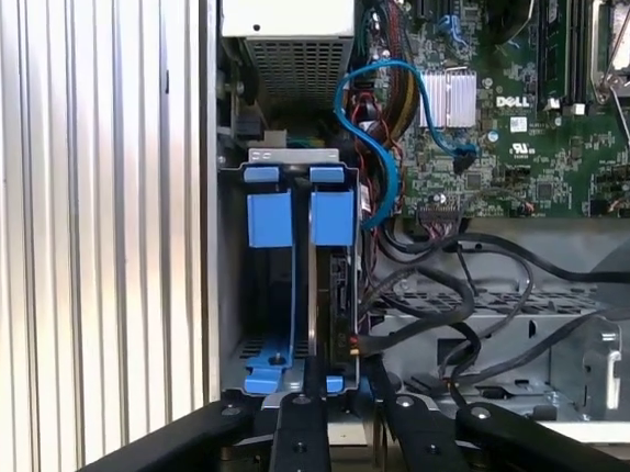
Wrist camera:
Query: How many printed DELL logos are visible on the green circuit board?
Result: One DELL logo is visible on the green circuit board.
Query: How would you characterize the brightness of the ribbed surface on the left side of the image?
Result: Very bright, nearly overexposed in places.
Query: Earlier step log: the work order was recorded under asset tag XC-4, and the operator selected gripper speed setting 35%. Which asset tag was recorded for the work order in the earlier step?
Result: The recorded asset tag was XC-4.
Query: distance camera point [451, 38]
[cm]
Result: 34.4 cm or so.
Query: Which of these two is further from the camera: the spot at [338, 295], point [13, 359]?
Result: That's point [13, 359].
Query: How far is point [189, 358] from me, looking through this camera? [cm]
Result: Roughly 36.5 cm.
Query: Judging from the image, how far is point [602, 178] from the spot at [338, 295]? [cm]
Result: Close to 26.8 cm.
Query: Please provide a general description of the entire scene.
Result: The photo looks down into an open computer chassis containing a green circuit board, a bay with blue plastic parts, and numerous cables, including a bright blue one. A ribbed, light-colored surface lies to the left of the chassis. Black mechanical gripper parts extend into view along the bottom edge.
